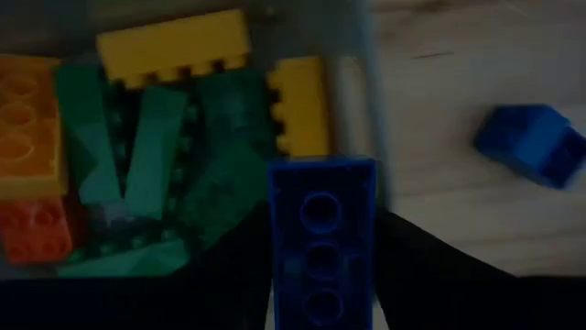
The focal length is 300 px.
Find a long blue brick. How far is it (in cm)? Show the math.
Location: (322, 239)
Edge pixels: (273, 244), (373, 244)
Size in the image = 373 - 273 = 100 px
Physical size ≈ 3.0 cm
Depth = focal length * physical size / size in the image = 300 * 3.0 / 100 = 9.0 cm
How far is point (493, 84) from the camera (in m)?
0.185
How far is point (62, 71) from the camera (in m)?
0.129
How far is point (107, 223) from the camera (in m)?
0.162
